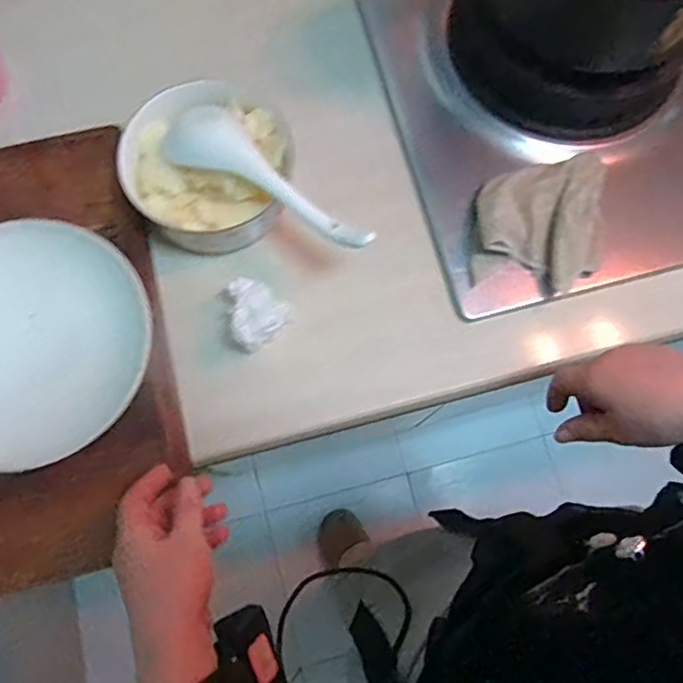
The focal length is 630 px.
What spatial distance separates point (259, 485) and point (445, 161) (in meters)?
0.831

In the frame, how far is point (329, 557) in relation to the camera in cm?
126.9

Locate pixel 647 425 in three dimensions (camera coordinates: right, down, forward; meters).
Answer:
(0.205, 0.056, 0.418)

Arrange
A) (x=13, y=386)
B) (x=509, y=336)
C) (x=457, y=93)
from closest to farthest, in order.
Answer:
(x=13, y=386) < (x=457, y=93) < (x=509, y=336)

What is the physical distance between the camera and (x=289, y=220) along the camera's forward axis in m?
0.582

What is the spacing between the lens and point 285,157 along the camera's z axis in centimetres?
57.0

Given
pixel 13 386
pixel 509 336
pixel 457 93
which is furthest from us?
pixel 509 336

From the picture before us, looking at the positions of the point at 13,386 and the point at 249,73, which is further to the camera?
the point at 249,73

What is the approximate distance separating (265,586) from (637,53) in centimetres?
108.3

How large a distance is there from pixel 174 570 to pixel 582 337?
3.575 ft

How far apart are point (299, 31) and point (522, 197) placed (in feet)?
1.015

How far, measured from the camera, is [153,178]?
55.3cm

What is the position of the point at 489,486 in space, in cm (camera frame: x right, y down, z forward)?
(29.7, 29.2, 126.0)

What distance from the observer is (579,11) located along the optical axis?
19.06 inches

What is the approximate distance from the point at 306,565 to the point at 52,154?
0.934 m

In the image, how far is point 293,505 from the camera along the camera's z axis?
1.270 meters

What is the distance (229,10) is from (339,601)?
1037mm

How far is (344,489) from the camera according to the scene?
1291 millimetres

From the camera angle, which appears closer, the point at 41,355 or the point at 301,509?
the point at 41,355

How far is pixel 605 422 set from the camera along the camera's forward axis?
45.2cm

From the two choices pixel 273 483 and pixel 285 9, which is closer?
pixel 285 9

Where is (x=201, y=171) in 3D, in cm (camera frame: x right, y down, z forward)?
(-12.2, -14.9, 54.9)

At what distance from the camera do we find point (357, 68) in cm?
64.8
